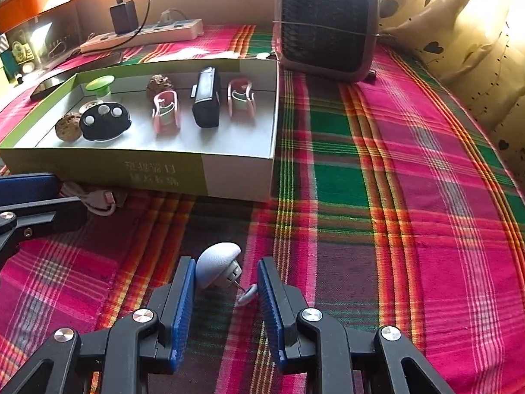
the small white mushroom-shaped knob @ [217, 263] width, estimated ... 0.8 inches.
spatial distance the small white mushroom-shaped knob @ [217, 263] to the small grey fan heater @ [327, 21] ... 10.2 inches.
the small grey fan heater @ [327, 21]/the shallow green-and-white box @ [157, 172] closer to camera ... The shallow green-and-white box.
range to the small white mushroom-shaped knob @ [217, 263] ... 4.3 inches.
